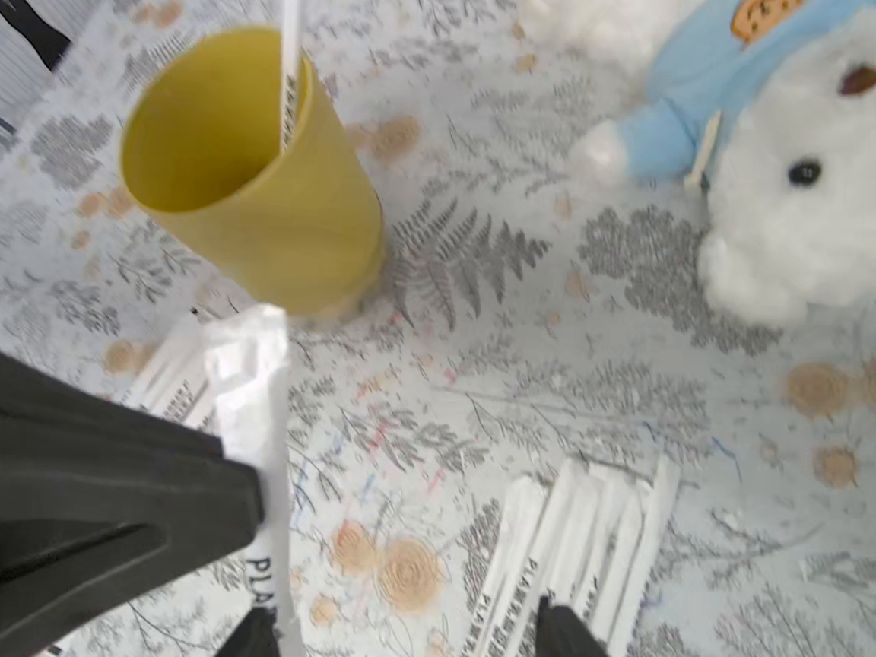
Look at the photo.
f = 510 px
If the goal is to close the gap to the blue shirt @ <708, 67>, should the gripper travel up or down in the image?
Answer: up
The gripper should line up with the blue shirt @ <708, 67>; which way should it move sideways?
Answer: right
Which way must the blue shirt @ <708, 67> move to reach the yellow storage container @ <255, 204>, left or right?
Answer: left
